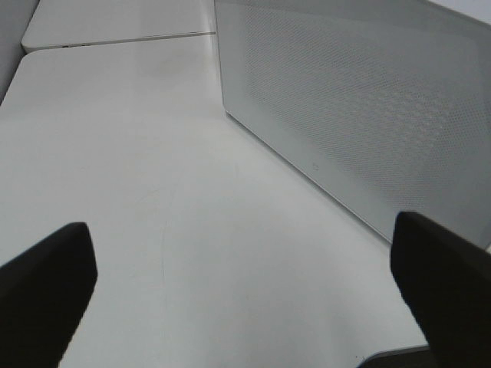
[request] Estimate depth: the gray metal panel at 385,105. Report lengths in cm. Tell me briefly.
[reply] In this image, the depth of the gray metal panel at 385,105 is roughly 30.9 centimeters.
